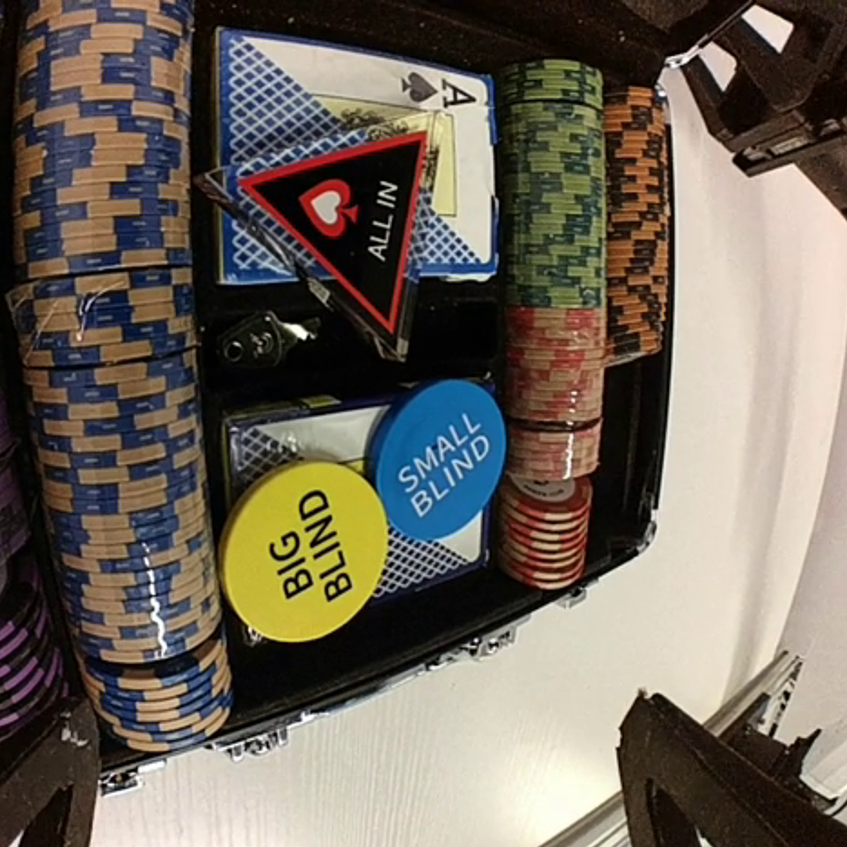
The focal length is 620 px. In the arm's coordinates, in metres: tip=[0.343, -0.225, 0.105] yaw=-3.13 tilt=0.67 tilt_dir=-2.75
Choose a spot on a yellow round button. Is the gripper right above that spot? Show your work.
Yellow round button: pixel (303, 539)
Going straight down, the gripper lands at: (215, 608)
Gap right in the image ≈ 0.028 m
Gap up in the image ≈ 0.010 m
Image right, in the arm's axes = (cos(yaw), sin(yaw)) = (cos(-3.13), sin(-3.13)) = (-1.000, -0.012)
Image up, in the arm's axes = (-sin(yaw), cos(yaw)) = (0.012, -1.000)
Move = gap right * image right + gap up * image up = 0.028 * (-1.000, -0.012) + 0.010 * (0.012, -1.000) = (-0.028, -0.010) m
Target = tip + move = (0.343, -0.225) + (-0.028, -0.010) = (0.315, -0.235) m
Length of the move = sqrt((-0.028)^2 + (-0.010)^2) = 0.030 m
Lined up (within 0.02 m)? 0.030 >= 0.02, so no
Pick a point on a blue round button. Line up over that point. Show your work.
Blue round button: pixel (441, 443)
Going straight down, the gripper lands at: (215, 608)
Gap right in the image ≈ 0.074 m
Gap up in the image ≈ 0.029 m
Image right, in the arm's axes = (cos(yaw), sin(yaw)) = (cos(-3.13), sin(-3.13)) = (-1.000, -0.012)
Image up, in the arm's axes = (-sin(yaw), cos(yaw)) = (0.012, -1.000)
Move = gap right * image right + gap up * image up = 0.074 * (-1.000, -0.012) + 0.029 * (0.012, -1.000) = (-0.074, -0.030) m
Target = tip + move = (0.343, -0.225) + (-0.074, -0.030) = (0.269, -0.255) m
Length of the move = sqrt((-0.074)^2 + (-0.030)^2) = 0.080 m
Lined up before moving (within 0.02 m)? 0.080 >= 0.02, so no
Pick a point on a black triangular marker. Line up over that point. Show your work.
Black triangular marker: pixel (349, 200)
Going straight down, the gripper lands at: (215, 608)
Gap right in the image ≈ 0.041 m
Gap up in the image ≈ 0.096 m
Image right, in the arm's axes = (cos(yaw), sin(yaw)) = (cos(-3.13), sin(-3.13)) = (-1.000, -0.012)
Image up, in the arm's axes = (-sin(yaw), cos(yaw)) = (0.012, -1.000)
Move = gap right * image right + gap up * image up = 0.041 * (-1.000, -0.012) + 0.096 * (0.012, -1.000) = (-0.040, -0.096) m
Target = tip + move = (0.343, -0.225) + (-0.040, -0.096) = (0.303, -0.321) m
Length of the move = sqrt((-0.040)^2 + (-0.096)^2) = 0.104 m
Lined up before moving (within 0.02 m)? 0.104 >= 0.02, so no
